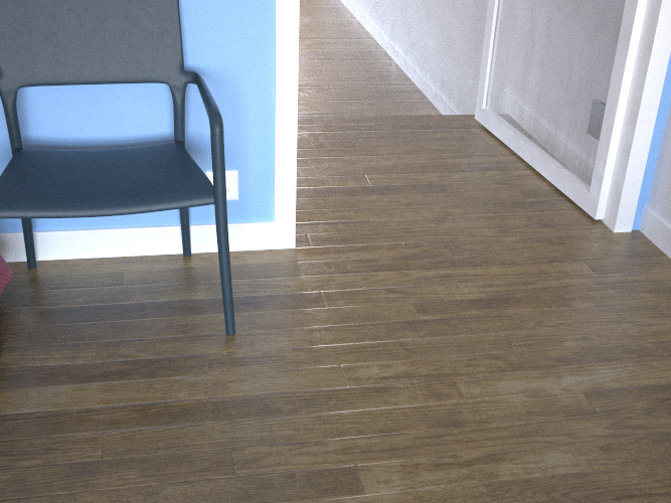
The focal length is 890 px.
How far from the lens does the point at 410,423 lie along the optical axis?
172 centimetres

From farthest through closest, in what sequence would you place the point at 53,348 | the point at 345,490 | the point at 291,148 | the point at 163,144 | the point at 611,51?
the point at 611,51 → the point at 291,148 → the point at 163,144 → the point at 53,348 → the point at 345,490

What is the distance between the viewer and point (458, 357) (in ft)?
6.34

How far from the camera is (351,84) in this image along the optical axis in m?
4.75

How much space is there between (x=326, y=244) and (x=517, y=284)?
1.70ft

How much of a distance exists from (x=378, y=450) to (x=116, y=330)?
69cm

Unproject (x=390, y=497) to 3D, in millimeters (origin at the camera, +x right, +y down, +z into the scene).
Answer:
(96, 428, 1533)

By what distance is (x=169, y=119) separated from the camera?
85.4 inches

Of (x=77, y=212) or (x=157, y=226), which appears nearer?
(x=77, y=212)

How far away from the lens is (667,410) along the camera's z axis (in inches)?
70.3

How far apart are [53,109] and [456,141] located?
153 cm

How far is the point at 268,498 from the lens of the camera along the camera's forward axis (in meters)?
1.52

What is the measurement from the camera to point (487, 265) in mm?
2333

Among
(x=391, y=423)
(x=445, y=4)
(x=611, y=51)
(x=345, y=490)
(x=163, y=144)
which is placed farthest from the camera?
(x=445, y=4)

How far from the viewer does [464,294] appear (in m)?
2.19

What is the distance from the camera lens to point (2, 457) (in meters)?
1.59

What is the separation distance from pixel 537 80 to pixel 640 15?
59 centimetres

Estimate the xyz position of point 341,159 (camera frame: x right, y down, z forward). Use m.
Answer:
(0.02, -0.31, 2.97)

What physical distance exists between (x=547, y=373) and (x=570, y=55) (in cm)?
119

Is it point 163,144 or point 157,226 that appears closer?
point 163,144

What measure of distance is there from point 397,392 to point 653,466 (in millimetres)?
509

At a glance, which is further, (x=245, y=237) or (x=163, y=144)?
(x=245, y=237)

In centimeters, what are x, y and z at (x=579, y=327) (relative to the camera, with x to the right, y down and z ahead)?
(57, 18, 207)
